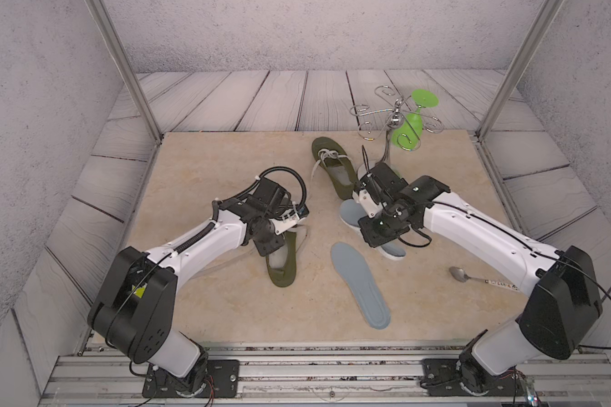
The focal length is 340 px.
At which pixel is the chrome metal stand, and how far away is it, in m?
(390, 113), 0.882 m
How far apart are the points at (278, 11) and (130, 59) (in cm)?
47.7
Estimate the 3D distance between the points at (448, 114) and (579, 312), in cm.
86.3
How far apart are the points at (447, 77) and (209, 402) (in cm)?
108.8
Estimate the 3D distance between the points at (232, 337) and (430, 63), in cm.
94.6
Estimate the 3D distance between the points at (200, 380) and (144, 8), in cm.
90.7
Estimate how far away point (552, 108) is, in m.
0.930
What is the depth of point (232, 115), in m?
1.211
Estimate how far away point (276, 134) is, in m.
1.248
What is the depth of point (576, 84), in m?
0.848
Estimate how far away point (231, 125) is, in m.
1.257
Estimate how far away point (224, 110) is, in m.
1.199
